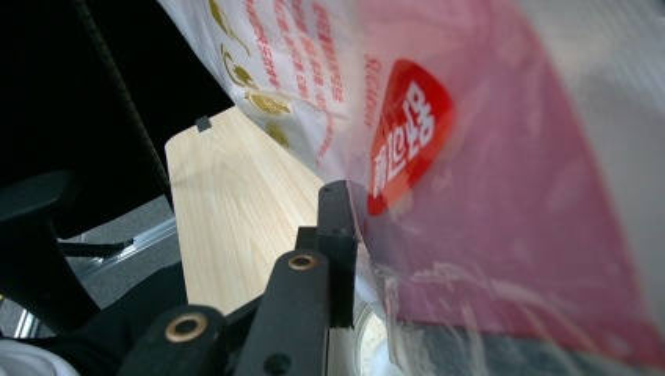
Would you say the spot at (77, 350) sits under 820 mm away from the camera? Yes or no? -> yes
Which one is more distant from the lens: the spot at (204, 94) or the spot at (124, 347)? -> the spot at (204, 94)
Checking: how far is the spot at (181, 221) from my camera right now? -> about 370 mm
